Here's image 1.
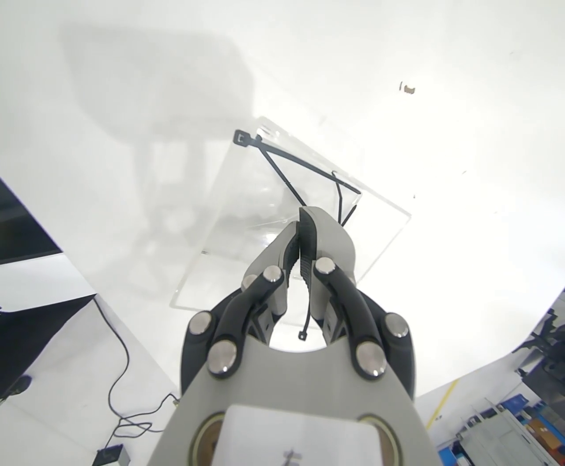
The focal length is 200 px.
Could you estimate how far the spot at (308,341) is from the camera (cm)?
20.8 centimetres
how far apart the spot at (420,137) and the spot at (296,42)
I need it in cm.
9.9 centimetres
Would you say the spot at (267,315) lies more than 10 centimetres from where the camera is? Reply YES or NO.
NO
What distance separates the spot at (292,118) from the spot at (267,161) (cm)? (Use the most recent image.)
2.7 centimetres
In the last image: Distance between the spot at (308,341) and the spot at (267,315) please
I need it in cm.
15.9 centimetres
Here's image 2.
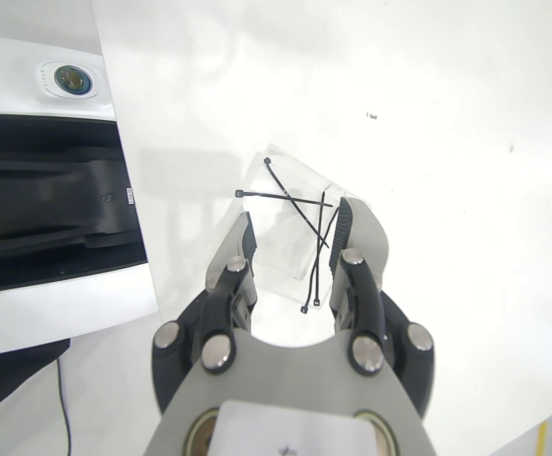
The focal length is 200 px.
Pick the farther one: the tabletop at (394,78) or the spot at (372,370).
the tabletop at (394,78)
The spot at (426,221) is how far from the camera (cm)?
21.0 centimetres
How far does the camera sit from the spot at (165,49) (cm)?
14.0 centimetres
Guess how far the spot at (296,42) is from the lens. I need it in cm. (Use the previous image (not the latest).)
9.5 centimetres
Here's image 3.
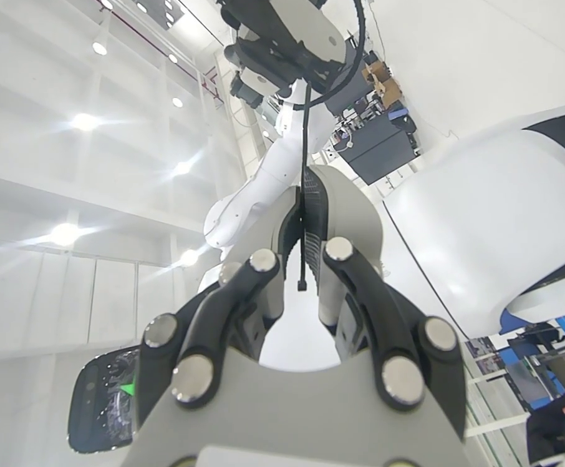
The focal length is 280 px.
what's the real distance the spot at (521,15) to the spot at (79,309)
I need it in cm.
532.4 centimetres
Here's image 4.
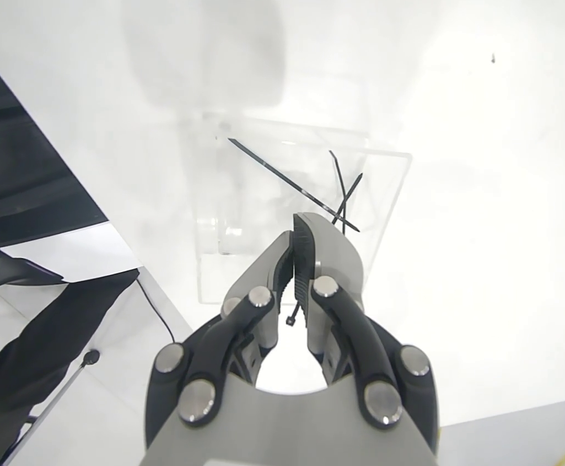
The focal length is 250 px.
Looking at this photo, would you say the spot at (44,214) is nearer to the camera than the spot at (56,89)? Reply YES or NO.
NO
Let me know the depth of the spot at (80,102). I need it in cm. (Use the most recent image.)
12.3 centimetres
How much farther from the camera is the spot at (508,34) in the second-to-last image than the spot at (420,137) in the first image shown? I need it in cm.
103.2 centimetres
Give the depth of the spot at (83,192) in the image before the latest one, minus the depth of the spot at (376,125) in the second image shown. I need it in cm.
406.8 centimetres
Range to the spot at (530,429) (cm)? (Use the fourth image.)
200.2 centimetres
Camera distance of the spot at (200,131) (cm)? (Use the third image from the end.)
15.5 centimetres
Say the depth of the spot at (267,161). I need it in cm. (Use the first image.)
11.5 centimetres
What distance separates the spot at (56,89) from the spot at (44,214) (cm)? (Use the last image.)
50.5 centimetres
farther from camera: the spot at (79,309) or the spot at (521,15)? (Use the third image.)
the spot at (79,309)
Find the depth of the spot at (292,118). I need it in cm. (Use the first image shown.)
10.9 centimetres
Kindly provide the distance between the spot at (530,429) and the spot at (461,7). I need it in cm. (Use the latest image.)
326.7 centimetres
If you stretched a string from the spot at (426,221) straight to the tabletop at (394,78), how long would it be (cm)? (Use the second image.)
15.4 centimetres
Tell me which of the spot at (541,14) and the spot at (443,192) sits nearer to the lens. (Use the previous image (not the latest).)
the spot at (443,192)
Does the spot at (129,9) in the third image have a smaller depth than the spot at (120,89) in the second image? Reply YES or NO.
NO
